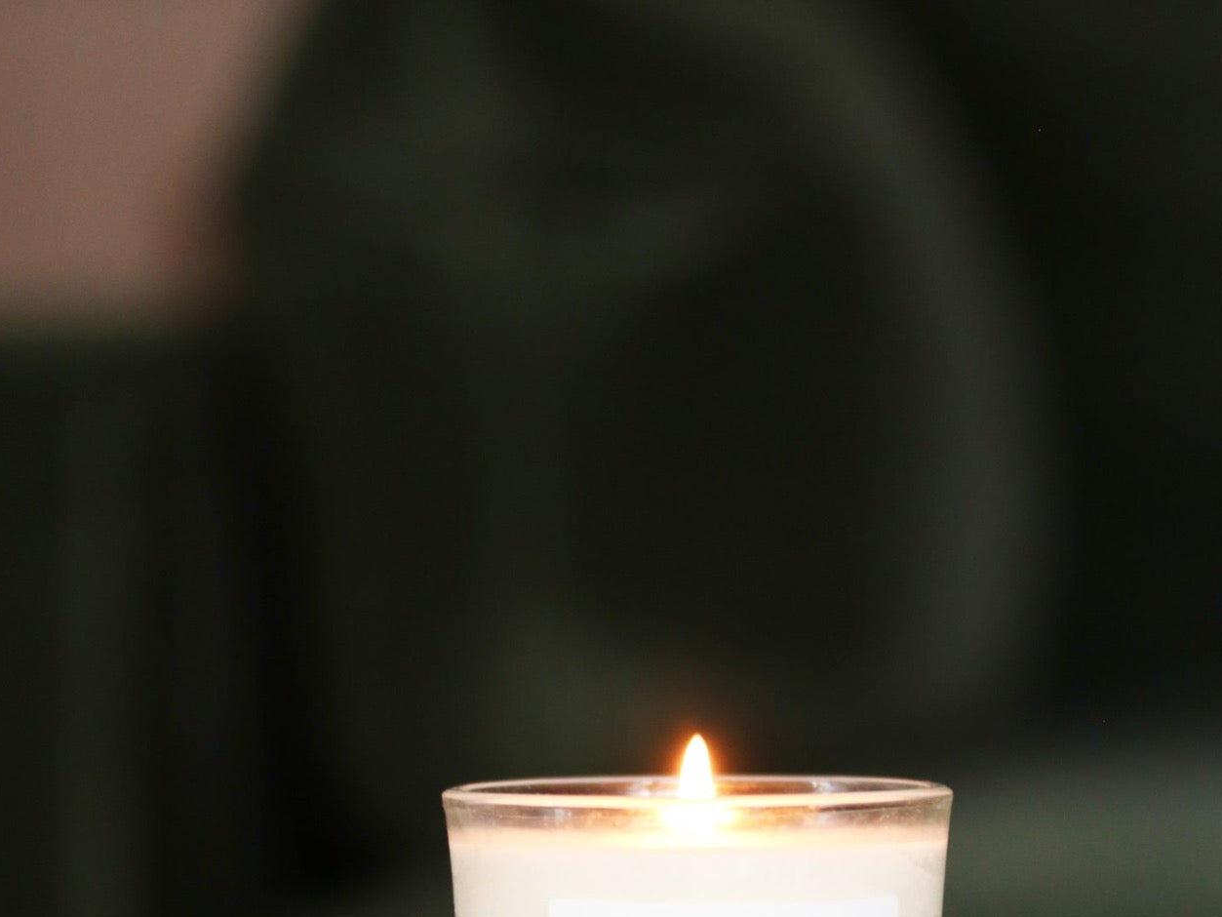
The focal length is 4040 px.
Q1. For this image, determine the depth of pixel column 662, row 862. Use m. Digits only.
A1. 0.623

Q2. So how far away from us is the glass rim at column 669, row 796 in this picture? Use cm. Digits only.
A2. 63.4

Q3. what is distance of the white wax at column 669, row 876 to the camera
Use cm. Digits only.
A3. 62.4

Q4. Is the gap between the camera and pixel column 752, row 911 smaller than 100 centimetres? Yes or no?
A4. Yes.

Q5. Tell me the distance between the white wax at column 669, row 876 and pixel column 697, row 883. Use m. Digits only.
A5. 0.004

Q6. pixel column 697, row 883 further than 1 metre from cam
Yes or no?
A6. No.

